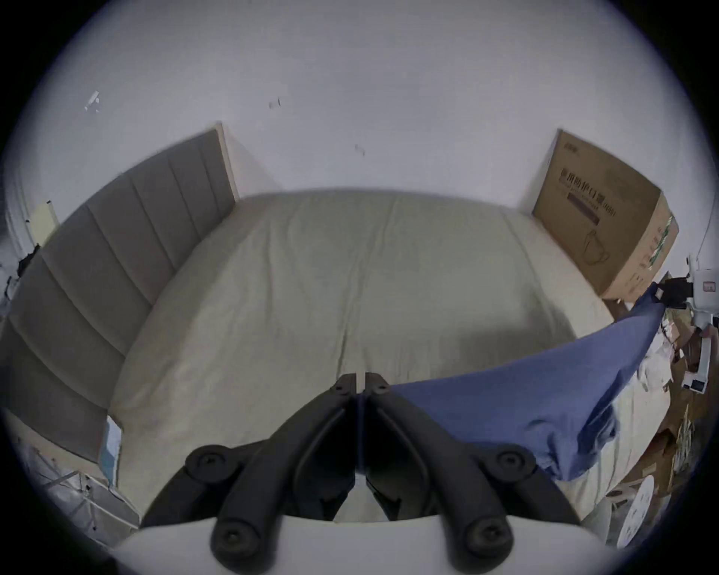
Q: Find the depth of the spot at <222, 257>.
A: around 54.7 cm
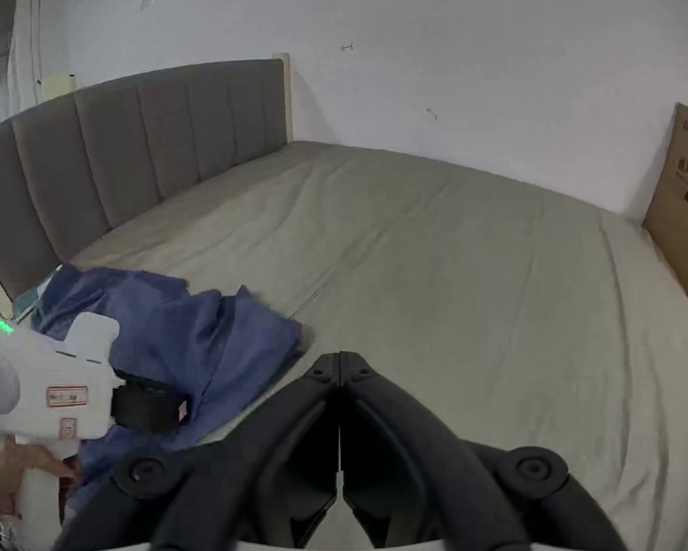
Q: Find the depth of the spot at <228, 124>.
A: around 75.7 cm
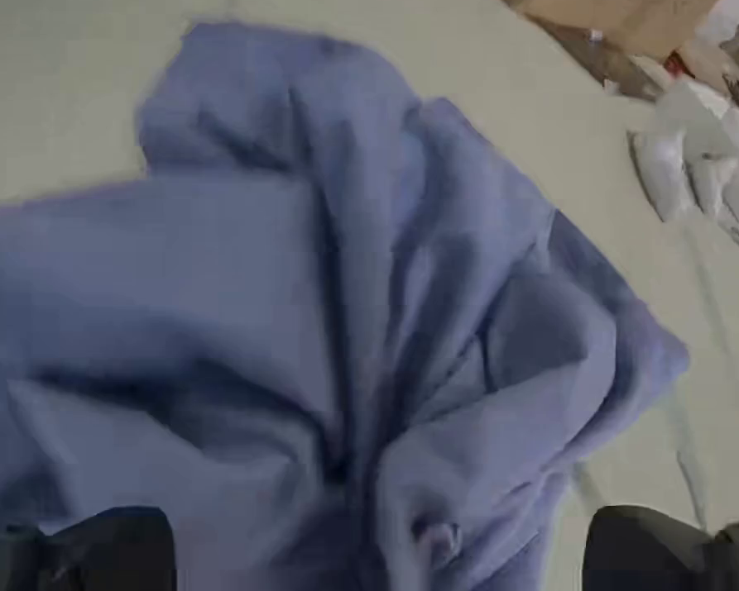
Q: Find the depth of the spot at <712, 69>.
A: around 84.9 cm
